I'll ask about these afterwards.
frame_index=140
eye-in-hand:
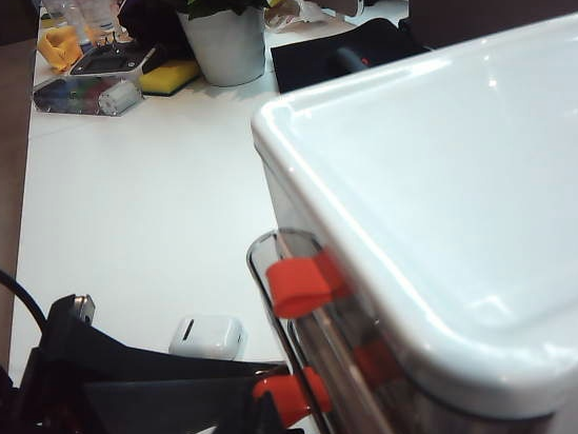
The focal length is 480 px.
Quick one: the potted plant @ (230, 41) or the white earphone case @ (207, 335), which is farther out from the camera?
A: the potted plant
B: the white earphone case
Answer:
A
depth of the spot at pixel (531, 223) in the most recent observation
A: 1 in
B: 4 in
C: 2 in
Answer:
B
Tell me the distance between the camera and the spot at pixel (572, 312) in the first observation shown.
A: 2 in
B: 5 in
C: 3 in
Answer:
C
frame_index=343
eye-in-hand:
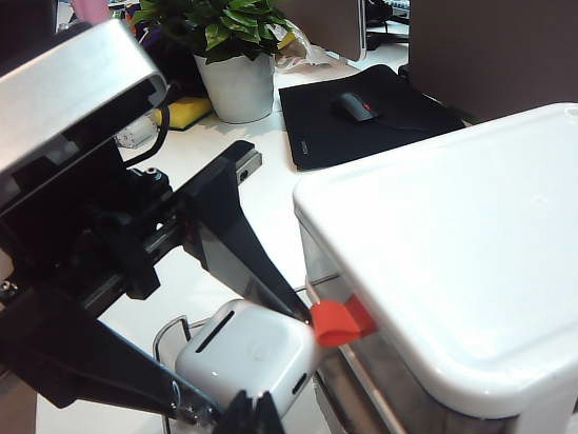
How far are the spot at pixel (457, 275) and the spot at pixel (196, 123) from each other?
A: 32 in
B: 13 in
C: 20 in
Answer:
A
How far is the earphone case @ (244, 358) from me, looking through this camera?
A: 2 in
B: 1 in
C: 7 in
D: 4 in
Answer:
C
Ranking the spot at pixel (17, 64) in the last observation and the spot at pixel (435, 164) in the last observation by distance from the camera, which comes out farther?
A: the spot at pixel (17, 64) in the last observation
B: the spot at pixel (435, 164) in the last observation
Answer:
B
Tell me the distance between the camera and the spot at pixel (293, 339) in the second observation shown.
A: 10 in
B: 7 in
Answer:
B
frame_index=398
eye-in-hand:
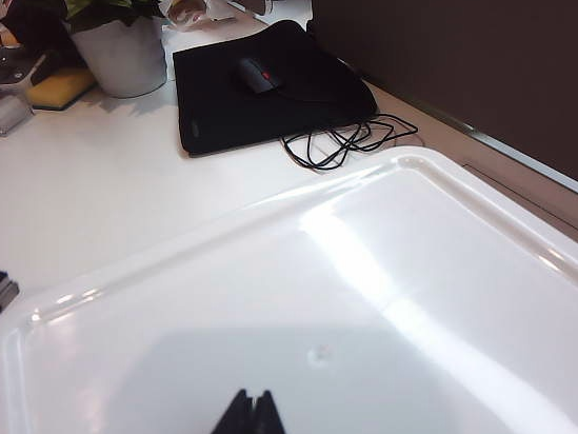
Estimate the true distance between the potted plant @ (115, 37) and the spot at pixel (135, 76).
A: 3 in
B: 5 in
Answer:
A
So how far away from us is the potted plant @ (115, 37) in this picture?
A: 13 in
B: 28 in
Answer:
B
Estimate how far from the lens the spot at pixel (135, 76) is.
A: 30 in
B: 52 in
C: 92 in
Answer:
A
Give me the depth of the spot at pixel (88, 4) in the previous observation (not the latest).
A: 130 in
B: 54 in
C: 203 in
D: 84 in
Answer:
B
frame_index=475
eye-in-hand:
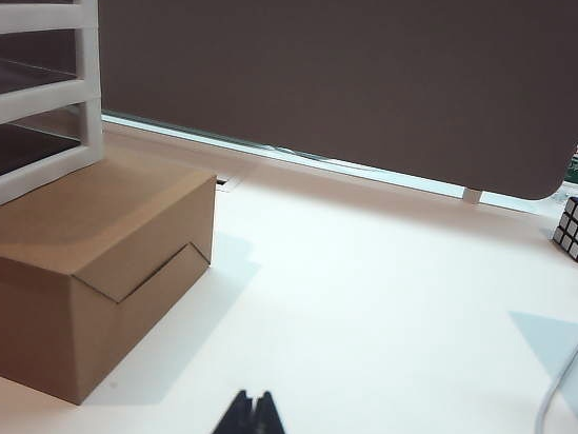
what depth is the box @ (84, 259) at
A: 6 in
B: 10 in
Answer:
B
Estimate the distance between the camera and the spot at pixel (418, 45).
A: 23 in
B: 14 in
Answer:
A
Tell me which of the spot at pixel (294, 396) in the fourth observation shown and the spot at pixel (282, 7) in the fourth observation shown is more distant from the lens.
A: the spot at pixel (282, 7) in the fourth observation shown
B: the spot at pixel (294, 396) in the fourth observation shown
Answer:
A
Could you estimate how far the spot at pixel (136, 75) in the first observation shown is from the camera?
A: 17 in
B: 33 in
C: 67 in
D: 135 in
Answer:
B
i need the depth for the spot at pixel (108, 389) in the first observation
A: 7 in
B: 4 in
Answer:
A
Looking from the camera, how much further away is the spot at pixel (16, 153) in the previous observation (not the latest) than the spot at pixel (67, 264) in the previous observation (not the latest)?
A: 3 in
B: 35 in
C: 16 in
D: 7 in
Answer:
D
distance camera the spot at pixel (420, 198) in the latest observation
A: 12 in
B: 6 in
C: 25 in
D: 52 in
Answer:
C
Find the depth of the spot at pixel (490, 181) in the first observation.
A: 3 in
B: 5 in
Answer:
B
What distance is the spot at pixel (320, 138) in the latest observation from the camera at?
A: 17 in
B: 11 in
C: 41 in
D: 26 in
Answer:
D
